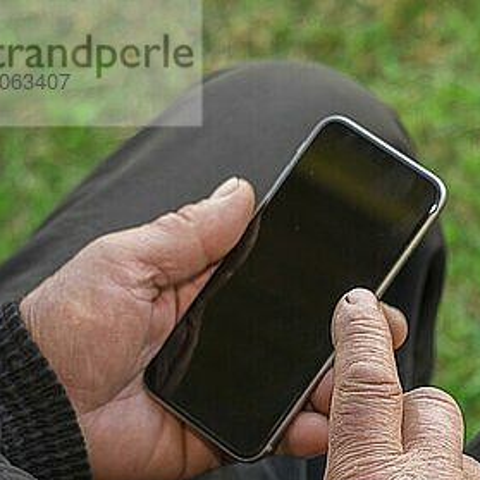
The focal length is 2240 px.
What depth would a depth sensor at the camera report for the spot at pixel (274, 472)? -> 94.0 centimeters.
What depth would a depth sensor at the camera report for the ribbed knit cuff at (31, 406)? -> 86.4 centimeters.
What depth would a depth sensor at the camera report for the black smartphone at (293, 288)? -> 91.3 centimeters.
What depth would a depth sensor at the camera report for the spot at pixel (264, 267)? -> 92.0 centimeters.
